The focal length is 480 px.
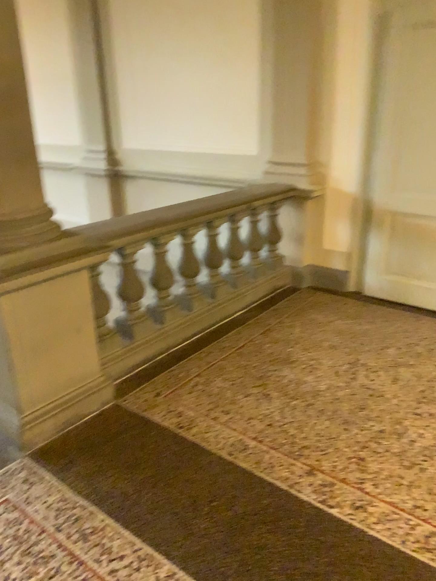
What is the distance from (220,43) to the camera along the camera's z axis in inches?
175

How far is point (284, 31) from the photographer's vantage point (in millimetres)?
3951

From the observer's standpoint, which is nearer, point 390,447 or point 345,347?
point 390,447

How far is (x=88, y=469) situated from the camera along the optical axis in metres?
2.20

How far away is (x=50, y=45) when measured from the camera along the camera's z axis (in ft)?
6.76

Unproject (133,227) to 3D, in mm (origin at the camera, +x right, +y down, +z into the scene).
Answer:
(-473, -326, 2738)

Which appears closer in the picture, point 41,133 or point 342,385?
point 41,133

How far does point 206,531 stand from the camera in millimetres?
1860

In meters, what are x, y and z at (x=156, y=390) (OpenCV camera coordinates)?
(-0.35, 0.62, 2.80)

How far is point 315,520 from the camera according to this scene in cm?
189

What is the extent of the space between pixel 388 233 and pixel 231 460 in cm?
243

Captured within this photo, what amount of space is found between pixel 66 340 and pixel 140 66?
335 cm

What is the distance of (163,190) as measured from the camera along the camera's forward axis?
16.2 feet

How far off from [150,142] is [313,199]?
6.11 ft

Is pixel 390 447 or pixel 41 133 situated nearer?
pixel 41 133

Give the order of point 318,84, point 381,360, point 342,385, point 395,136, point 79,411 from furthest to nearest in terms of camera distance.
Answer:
point 318,84 > point 395,136 > point 381,360 > point 342,385 > point 79,411

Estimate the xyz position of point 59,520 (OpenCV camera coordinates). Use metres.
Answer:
(-0.64, 0.95, 1.94)

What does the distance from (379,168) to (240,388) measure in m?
2.10

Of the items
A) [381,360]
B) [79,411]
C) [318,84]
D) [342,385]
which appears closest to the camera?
[79,411]

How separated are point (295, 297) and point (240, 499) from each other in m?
2.30

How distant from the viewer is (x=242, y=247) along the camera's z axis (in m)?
3.97

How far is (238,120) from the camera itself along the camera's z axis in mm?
4477

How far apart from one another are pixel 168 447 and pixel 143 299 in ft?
3.90
